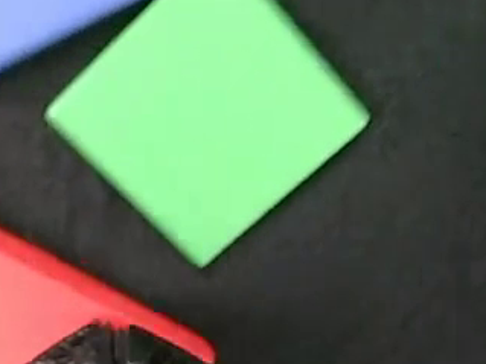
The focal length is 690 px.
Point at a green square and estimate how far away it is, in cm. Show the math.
Position in the image: (211, 110)
Opposite edges: (126, 196), (294, 28)
Span in pixels = sqrt((294 - 126)^2 + (196 - 28)^2) = 238 px
Physical span: about 3.4 cm
Distance from the camera = focal length * physical span / span in pixels = 690 * 3.4 / 238 = 9.9 cm
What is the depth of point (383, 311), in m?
0.125
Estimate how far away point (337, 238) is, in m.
0.119
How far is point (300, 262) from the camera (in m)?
0.121
